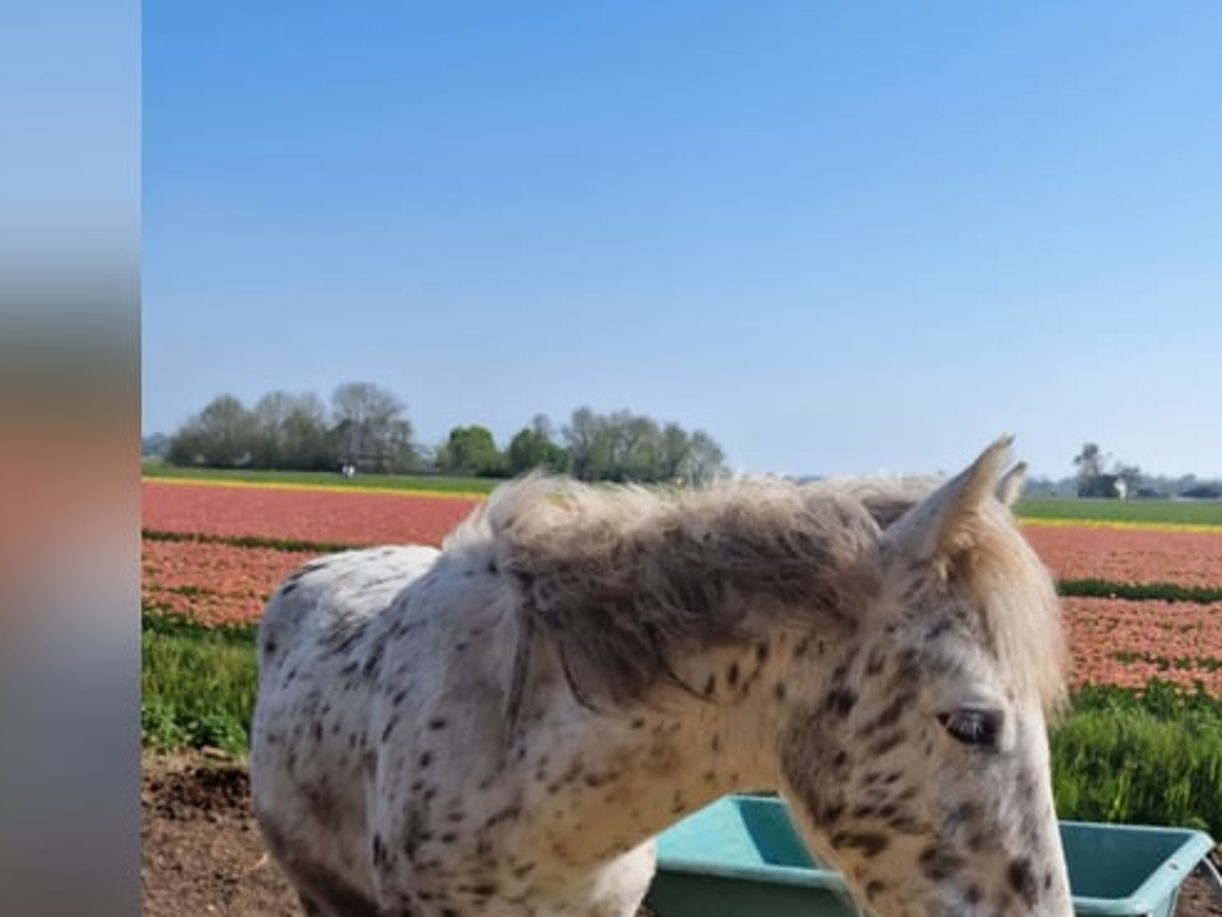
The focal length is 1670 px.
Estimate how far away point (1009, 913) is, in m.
1.557
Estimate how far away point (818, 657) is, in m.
1.657
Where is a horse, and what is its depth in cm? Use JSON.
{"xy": [654, 714], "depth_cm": 172.4}
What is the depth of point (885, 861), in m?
1.611
